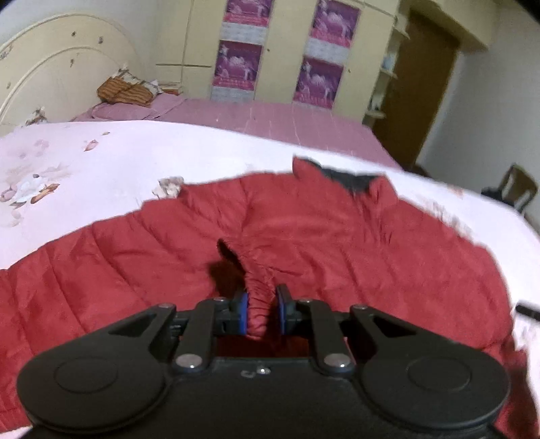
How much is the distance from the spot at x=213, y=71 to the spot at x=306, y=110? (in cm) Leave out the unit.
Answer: 93.5
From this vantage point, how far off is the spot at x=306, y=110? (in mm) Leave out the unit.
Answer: 1749
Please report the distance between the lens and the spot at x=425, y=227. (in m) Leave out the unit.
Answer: 0.363
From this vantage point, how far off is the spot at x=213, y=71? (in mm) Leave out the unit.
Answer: 1898
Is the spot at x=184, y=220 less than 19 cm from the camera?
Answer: No.
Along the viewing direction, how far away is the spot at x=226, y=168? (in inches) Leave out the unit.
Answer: 16.2
